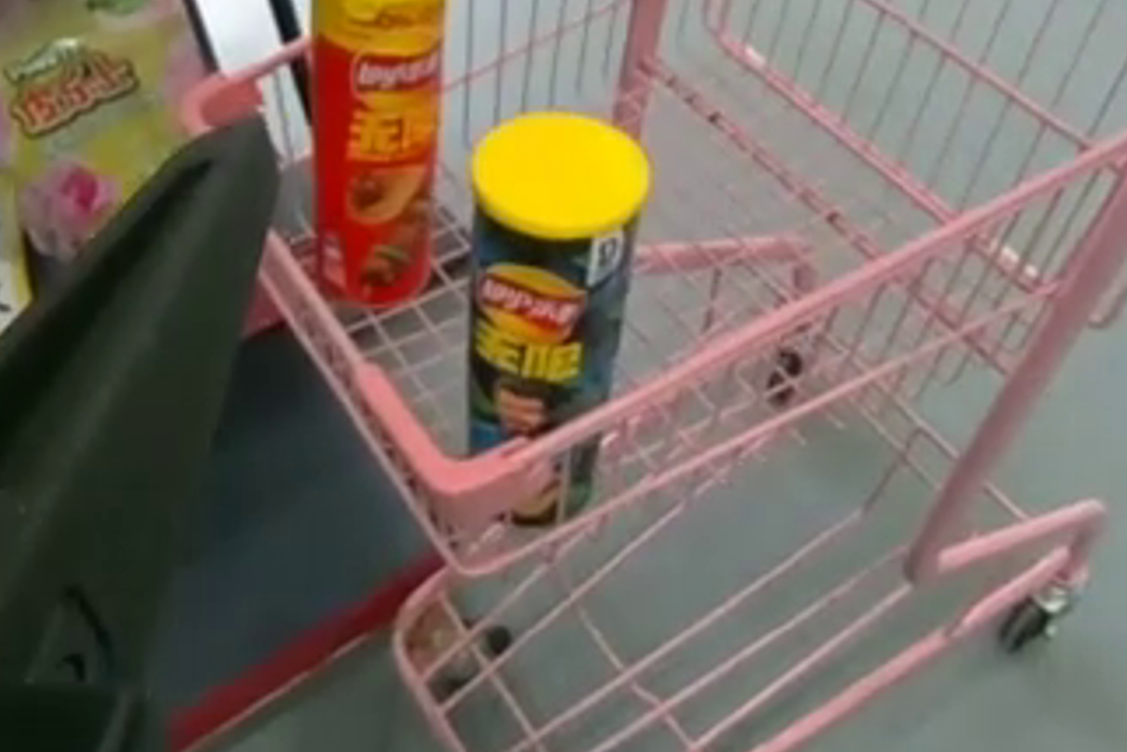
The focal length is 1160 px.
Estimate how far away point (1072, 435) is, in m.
1.23
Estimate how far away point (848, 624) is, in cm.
110.0
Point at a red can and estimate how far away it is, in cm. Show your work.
Pixel: (376, 110)
Edge pixels: (313, 117), (439, 117)
Span in the image = 439 - 313 = 126 px
Actual span ≈ 6.2 cm
Distance = focal length · actual span / span in the image = 1160 · 6.2 / 126 = 57.1 cm
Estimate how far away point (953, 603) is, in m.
1.11
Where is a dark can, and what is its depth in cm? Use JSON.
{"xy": [551, 299], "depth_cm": 43.9}
